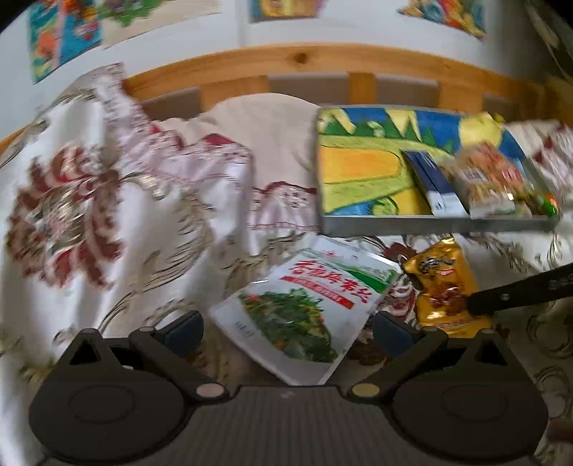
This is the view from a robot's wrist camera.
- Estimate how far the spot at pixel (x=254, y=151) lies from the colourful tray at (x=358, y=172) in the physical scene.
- 15.0 cm
